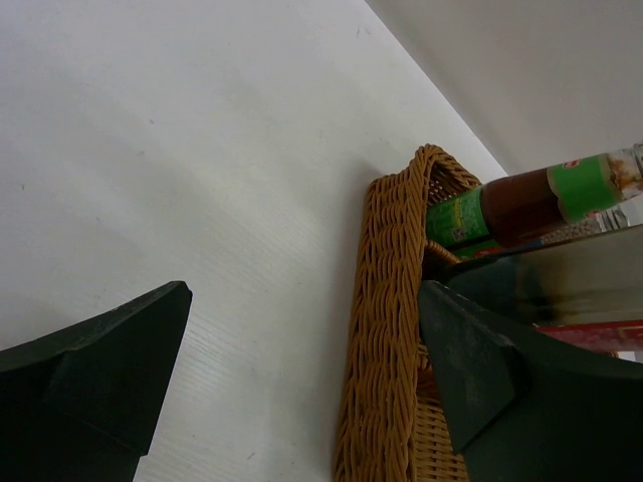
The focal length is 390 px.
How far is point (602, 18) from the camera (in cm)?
43.7
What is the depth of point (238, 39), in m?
0.307
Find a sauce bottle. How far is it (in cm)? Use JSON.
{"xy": [509, 211], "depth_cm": 27.1}
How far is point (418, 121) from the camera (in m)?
0.458
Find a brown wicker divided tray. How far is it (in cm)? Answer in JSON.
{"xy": [394, 434], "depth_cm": 21.5}
